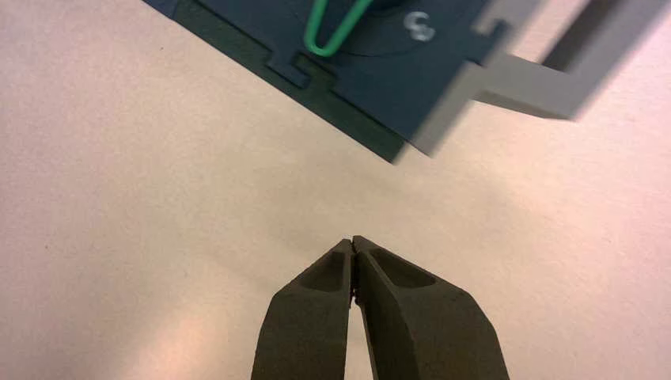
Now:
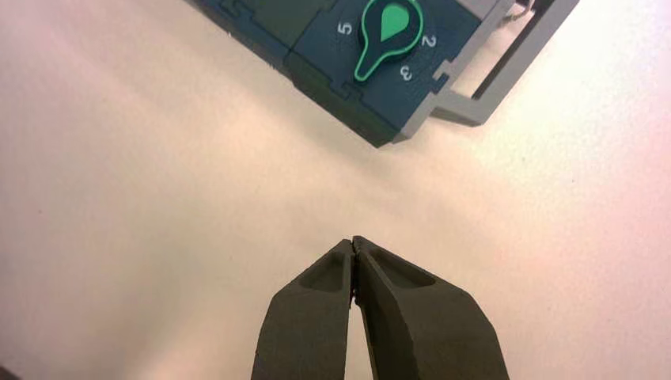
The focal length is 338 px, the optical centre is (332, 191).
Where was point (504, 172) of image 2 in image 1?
[595, 140]
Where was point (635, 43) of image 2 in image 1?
out of view
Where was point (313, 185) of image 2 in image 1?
[297, 168]
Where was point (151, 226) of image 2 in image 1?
[69, 232]
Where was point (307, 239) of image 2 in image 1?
[291, 245]
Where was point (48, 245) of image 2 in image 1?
out of view
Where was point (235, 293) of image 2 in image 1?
[197, 316]
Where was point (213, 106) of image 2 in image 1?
[130, 46]
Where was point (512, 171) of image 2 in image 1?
[608, 139]
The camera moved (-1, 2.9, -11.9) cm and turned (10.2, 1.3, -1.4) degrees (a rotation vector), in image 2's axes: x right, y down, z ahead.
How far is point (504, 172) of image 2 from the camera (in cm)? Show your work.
In image 1: (595, 140)
Lens distortion: small
Corrected for the turn = (595, 140) rotated by (-10.2, -1.3, 1.4) degrees = (581, 207)
Parallax in x = 581 − 504 = 77 px
Pixels from centre = 581 − 332 = 249 px
Depth = (focal length × move right − pixels from centre × move ahead) / parallax = (338 × (-1) − 249 × (-11.9)) / 77 = (-338 − (-2963.1)) / 77 = 2625.1 / 77 = 34.1 cm
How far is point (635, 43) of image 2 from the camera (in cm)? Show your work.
In image 1: out of view, so can't triangulate
Estimated depth ≈ 32.6 cm
